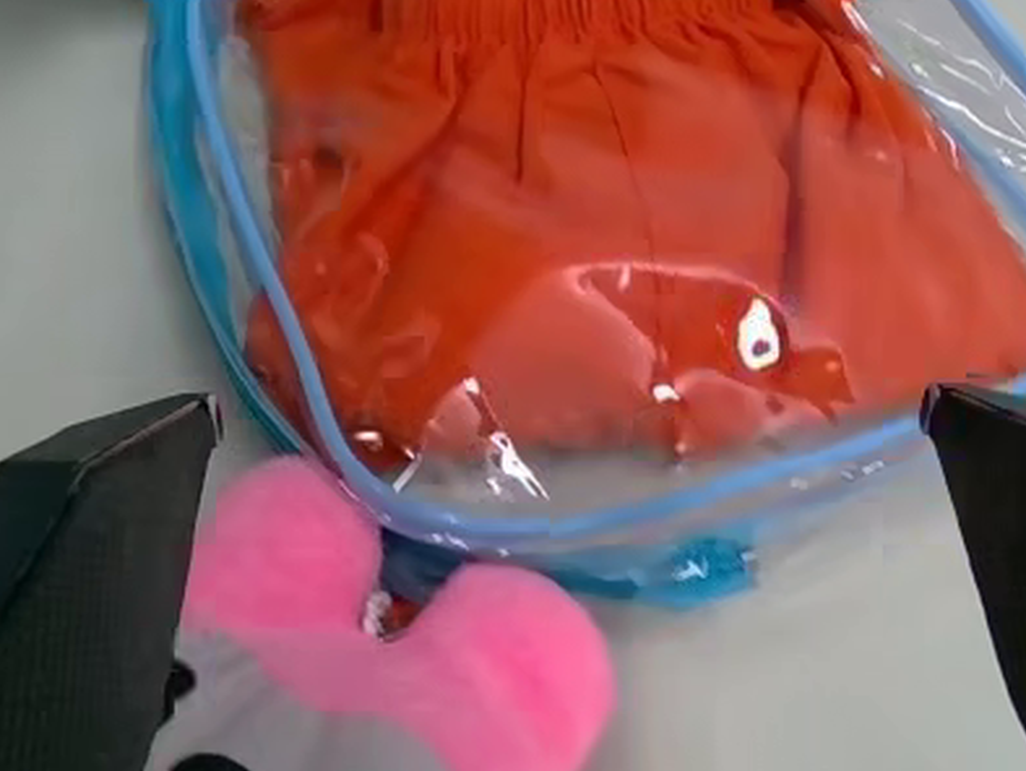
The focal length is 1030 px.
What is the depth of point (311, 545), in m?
0.17
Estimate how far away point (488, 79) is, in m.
0.24
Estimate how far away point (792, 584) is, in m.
0.21
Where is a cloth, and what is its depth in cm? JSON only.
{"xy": [610, 186], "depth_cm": 22.5}
